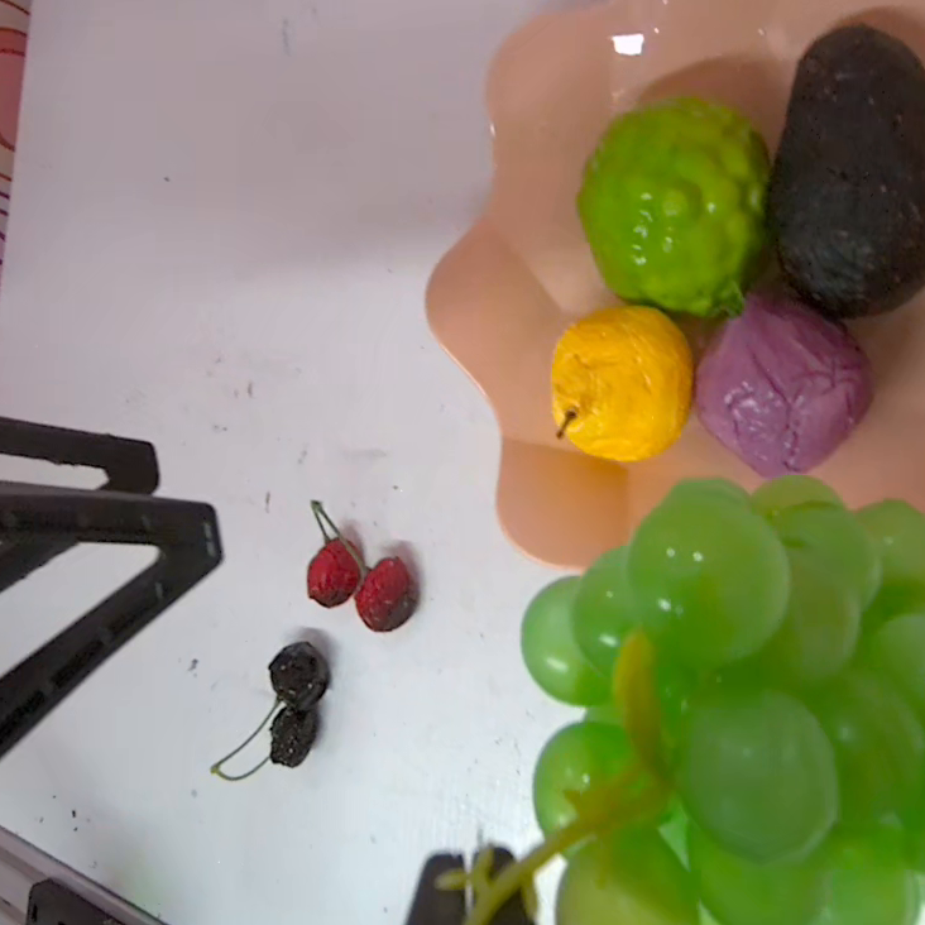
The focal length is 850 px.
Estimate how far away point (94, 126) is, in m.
0.624
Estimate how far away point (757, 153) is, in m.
0.287
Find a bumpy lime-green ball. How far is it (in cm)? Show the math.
Position in the image: (675, 169)
Edges: (577, 200), (762, 210)
Size in pixels = √((762 - 577)² + (210 - 200)²) = 185 px
Actual size ≈ 6.3 cm
Distance from the camera = focal length × actual size / size in pixels = 850 × 6.3 / 185 = 28.9 cm
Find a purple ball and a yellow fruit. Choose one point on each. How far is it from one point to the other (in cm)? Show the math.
Purple ball: at (785, 374), depth ≈ 26.8 cm
Yellow fruit: at (624, 364), depth ≈ 28.8 cm
Offset across the image ≈ 4.7 cm
Depth offset = 28.8 - 26.8 = 2.0 cm
Straight-line distance = √(offset across the image² + depth offset²) = √(4.7² + 2.0²) = 5.1 cm
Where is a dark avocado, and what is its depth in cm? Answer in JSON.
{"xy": [861, 201], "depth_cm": 26.0}
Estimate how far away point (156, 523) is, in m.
0.196
